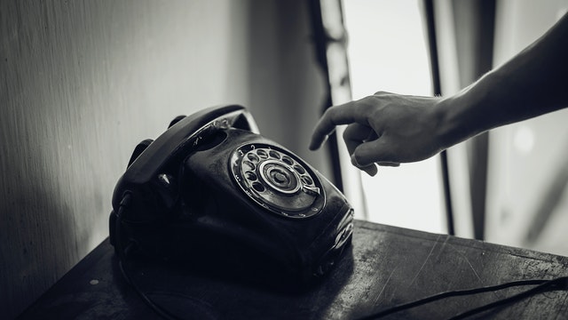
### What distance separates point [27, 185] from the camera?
96 cm

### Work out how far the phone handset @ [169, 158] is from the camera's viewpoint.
97 cm

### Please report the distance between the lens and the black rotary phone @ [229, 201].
96 cm

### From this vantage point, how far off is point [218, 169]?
99 cm

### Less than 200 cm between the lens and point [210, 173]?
yes

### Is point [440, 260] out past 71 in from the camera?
no

